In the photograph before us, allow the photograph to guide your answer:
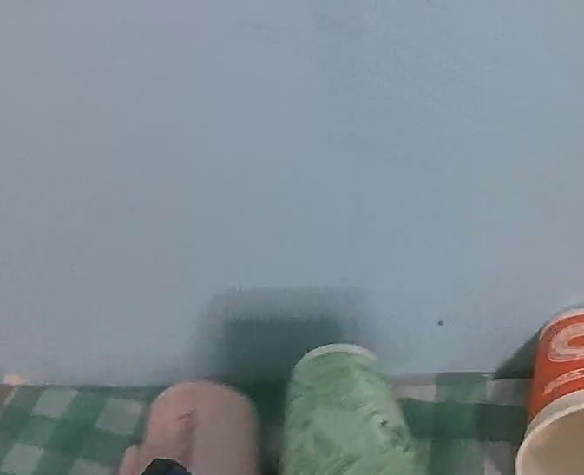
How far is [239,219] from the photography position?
1.022 ft

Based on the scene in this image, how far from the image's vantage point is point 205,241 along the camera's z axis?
0.323 m

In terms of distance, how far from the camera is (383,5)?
236mm

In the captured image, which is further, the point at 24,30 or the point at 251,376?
the point at 251,376

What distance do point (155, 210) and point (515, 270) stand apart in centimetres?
22.0

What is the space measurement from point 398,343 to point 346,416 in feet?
0.342

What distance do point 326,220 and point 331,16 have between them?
114mm

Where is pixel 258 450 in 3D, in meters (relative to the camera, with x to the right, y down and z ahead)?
(-0.022, 0.116, 0.280)

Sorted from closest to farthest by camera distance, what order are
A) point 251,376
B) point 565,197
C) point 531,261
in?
1. point 565,197
2. point 531,261
3. point 251,376

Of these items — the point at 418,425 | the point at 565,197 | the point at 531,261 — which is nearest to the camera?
the point at 565,197

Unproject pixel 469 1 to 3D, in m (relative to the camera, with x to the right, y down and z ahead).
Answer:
(0.078, -0.115, 0.226)

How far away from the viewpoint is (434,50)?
0.796ft

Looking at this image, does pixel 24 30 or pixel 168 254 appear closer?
pixel 24 30

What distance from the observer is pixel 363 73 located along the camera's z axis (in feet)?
0.837

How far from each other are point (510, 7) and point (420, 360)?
0.233 m

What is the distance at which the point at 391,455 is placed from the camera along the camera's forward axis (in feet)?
0.739

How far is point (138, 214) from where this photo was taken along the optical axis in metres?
0.321

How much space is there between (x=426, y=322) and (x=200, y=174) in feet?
0.549

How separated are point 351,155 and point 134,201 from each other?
0.134m

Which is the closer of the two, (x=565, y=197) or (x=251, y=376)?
(x=565, y=197)

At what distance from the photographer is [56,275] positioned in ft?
1.177

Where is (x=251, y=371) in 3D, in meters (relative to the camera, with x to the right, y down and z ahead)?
(-0.031, 0.095, 0.376)

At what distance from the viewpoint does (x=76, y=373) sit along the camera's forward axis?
1.347 ft
